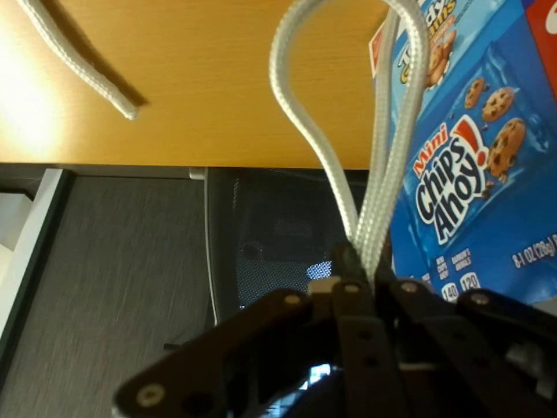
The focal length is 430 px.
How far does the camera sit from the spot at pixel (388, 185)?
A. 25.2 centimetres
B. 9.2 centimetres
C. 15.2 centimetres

C

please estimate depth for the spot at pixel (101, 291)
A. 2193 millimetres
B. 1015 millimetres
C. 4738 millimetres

A

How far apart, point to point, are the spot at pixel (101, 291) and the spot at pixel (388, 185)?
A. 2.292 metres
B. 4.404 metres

A

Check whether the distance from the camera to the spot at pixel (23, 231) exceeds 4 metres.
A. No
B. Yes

A

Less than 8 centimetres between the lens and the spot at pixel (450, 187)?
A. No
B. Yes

A

